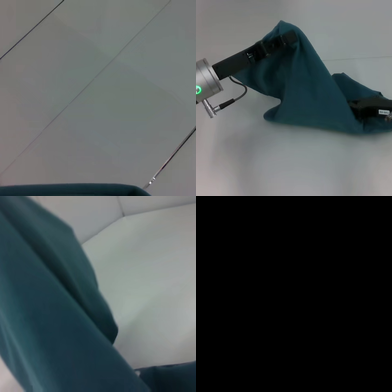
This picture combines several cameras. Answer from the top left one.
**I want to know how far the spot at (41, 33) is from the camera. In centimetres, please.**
109.2 cm.

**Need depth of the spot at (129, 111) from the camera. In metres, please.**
0.860 m.

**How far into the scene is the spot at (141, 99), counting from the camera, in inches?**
34.2 in.

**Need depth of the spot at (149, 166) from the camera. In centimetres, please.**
77.0 cm.

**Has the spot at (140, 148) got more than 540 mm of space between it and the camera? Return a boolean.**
True

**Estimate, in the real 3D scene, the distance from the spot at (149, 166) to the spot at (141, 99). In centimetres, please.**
22.7 cm.

